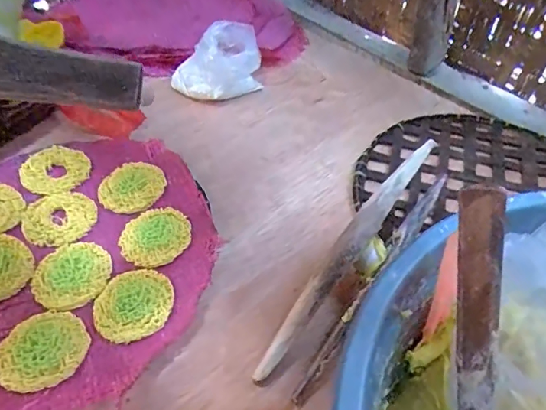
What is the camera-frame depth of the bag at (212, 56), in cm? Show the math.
Edge pixels: (170, 85), (262, 85)
Real size across the view ≈ 14.8 cm
Size in the image = 262 - 170 = 92 px
Focal length ≈ 460 px
Depth = focal length * real size / size in the image = 460 * 14.8 / 92 = 74.0 cm
